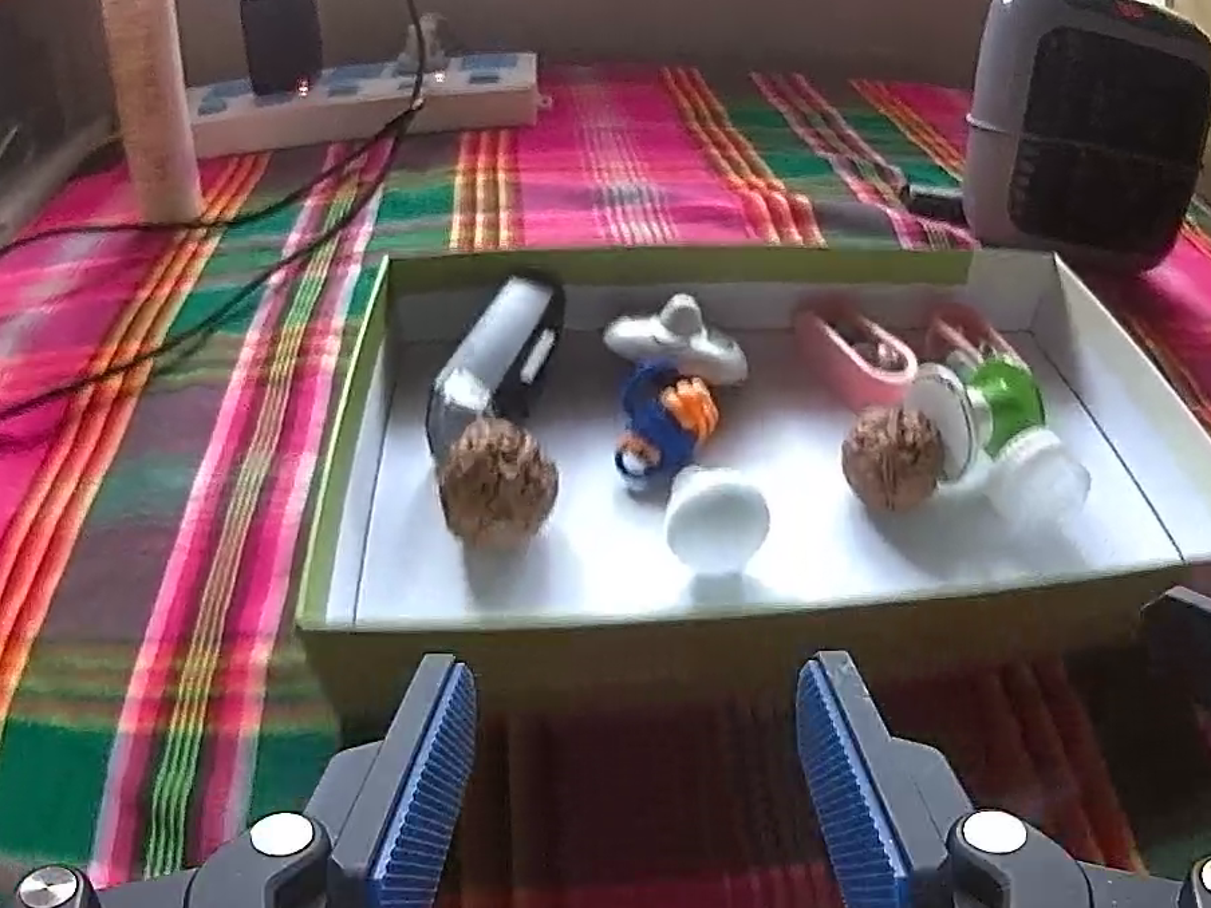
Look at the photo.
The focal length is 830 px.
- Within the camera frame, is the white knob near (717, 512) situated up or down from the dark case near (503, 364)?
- Down.
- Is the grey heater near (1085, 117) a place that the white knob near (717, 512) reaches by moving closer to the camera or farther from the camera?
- Farther.
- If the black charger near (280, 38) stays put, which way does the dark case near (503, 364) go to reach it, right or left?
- Left.
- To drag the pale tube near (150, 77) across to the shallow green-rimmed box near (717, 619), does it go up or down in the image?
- Down.
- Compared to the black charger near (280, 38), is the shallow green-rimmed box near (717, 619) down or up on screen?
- Down.
